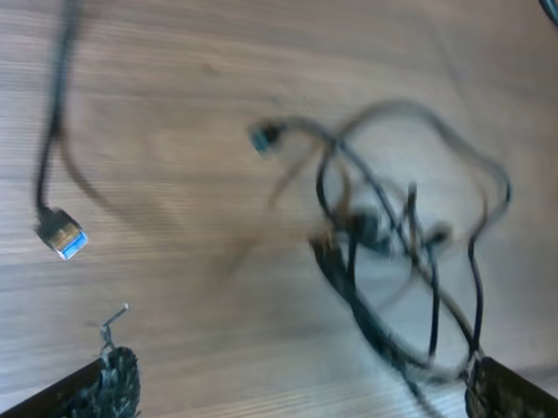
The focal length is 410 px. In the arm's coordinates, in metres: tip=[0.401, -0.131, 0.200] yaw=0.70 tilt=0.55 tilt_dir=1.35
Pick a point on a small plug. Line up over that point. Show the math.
Small plug: at (61, 233)
Spot straight below the gripper: (174, 237)
Gap right in the picture ≈ -0.069 m
Gap up in the picture ≈ 0.007 m
Picture right, in the arm's axes = (cos(yaw), sin(yaw)) = (cos(0.70), sin(0.70)) = (0.765, 0.644)
Picture up, in the arm's axes = (-sin(yaw), cos(yaw)) = (-0.644, 0.765)
Move = gap right × picture right + gap up × picture up = -0.069 × (0.765, 0.644) + 0.007 × (-0.644, 0.765) = (-0.057, -0.039) m
New position = tip + move = (0.401, -0.131) + (-0.057, -0.039) = (0.344, -0.170) m
Length of the move = √((-0.057)² + (-0.039)²) = 0.069 m
Lined up before the move (within 0.02 m)? 0.069 ≥ 0.02, so no
